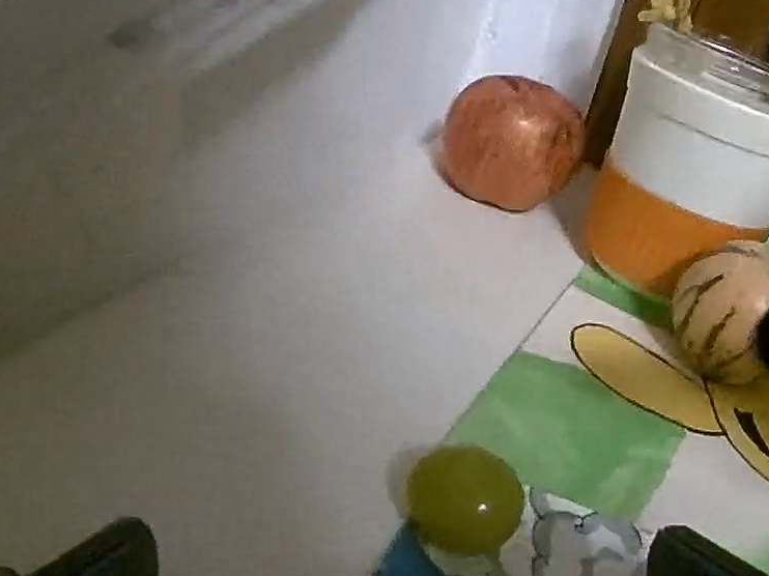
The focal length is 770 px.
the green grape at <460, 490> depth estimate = 17.0 cm
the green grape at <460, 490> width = 2.7 cm
